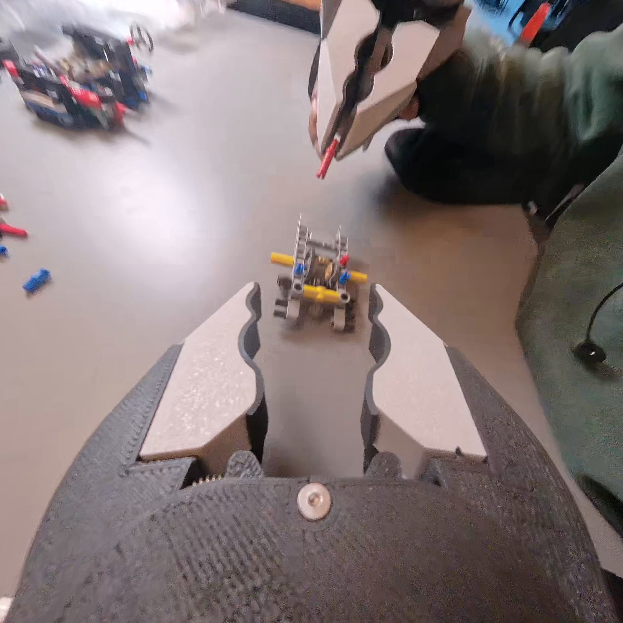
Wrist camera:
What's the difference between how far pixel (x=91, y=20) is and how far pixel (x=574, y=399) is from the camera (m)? 0.158
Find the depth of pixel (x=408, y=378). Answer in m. 0.080
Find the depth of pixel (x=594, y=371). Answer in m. 0.172
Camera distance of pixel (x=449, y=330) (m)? 0.209
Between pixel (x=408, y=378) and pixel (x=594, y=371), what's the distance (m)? 0.178
